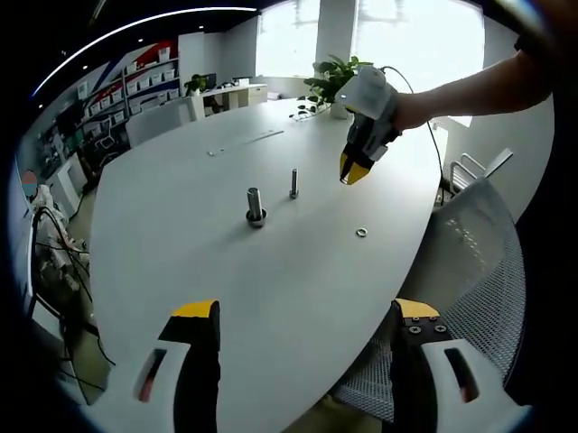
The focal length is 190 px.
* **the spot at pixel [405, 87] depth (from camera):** 181 centimeters
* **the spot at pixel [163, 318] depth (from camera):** 19 centimeters
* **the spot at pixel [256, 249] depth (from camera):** 29 centimeters
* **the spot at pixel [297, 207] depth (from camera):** 36 centimeters
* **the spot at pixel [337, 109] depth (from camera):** 88 centimeters
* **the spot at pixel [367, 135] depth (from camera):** 29 centimeters
